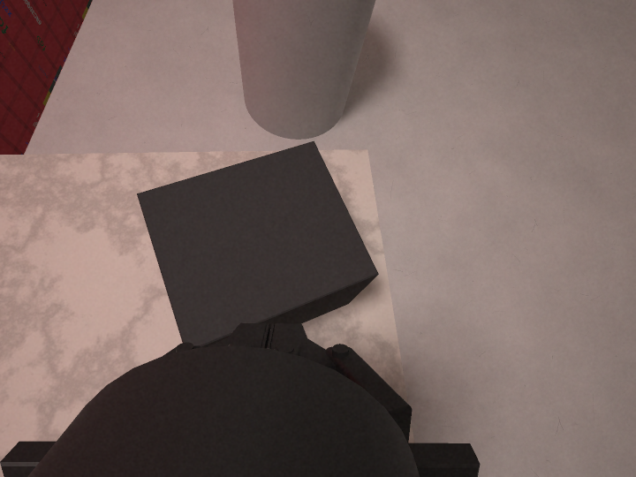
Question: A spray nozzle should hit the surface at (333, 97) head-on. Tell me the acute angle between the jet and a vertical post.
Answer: Roughly 89°

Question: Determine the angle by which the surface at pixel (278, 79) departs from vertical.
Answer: Roughly 1°

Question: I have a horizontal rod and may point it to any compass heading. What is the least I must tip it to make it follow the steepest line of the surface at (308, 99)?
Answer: Roughly 89°

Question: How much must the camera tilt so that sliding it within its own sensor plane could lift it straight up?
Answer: Roughly 68°

